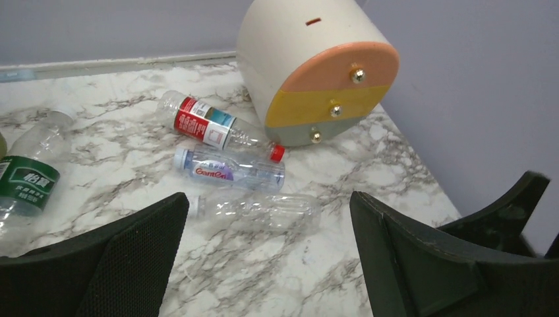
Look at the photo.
lateral correction for the label at [29, 177]: left
the label at [29, 177] forward separation from fingertips along the gripper's pointing direction: 131mm
